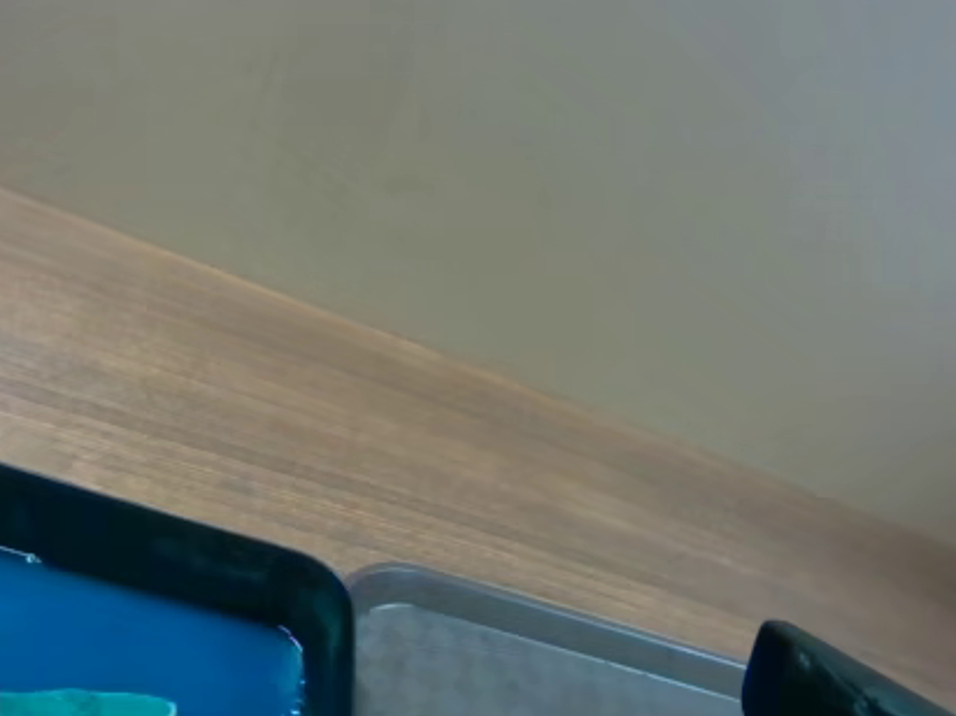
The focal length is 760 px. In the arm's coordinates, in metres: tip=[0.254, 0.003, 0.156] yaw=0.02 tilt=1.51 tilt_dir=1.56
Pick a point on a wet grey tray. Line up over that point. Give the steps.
Wet grey tray: at (533, 710)
Spot straight below the gripper: below the picture
Offset right in the picture ≈ 0.149 m
Offset up in the picture ≈ 0.157 m
Picture right, in the arm's axes = (cos(yaw), sin(yaw)) = (cos(0.02), sin(0.02)) = (1.000, 0.020)
Picture up, in the arm's axes = (-sin(yaw), cos(yaw)) = (-0.020, 1.000)
Move = offset right × picture right + offset up × picture up = 0.149 × (1.000, 0.020) + 0.157 × (-0.020, 1.000) = (0.146, 0.160) m
Target = tip + move = (0.254, 0.003) + (0.146, 0.160) = (0.400, 0.163) m
Distance to move = √(0.146² + 0.160²) = 0.217 m
Lined up before the move (within 0.02 m)? 0.217 ≥ 0.02, so no
